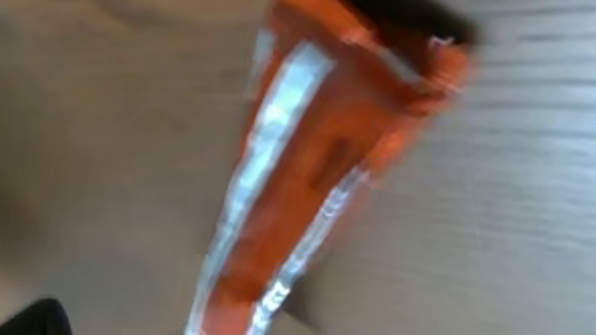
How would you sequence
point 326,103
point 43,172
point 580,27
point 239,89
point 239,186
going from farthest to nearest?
1. point 43,172
2. point 239,89
3. point 239,186
4. point 326,103
5. point 580,27

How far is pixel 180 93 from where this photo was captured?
21.6 cm

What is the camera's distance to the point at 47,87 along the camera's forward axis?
10.48 inches

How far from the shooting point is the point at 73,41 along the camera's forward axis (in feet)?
0.773

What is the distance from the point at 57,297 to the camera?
0.407m

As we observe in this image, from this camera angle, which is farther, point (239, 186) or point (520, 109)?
point (239, 186)

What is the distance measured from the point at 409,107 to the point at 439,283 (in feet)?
0.242

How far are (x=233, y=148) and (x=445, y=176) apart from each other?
7.6cm

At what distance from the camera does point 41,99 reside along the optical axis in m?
0.274

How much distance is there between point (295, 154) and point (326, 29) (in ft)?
0.097

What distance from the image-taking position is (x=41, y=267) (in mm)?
393

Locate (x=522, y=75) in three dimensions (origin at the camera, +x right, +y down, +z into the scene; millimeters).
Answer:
(49, -20, 138)

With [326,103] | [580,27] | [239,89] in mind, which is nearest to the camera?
[580,27]

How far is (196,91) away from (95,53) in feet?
0.154

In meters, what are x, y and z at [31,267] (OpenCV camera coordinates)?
(-0.157, 0.058, 0.403)

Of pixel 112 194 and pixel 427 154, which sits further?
pixel 112 194

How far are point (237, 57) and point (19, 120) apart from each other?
0.506 feet

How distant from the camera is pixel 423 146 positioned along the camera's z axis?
6.56 inches

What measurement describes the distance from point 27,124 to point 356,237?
0.171m

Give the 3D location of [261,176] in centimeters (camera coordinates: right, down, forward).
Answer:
(-0.8, 0.2, 15.9)

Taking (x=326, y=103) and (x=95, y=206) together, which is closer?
(x=326, y=103)

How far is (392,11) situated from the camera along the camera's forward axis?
148 mm

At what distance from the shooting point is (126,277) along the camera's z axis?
1.072ft
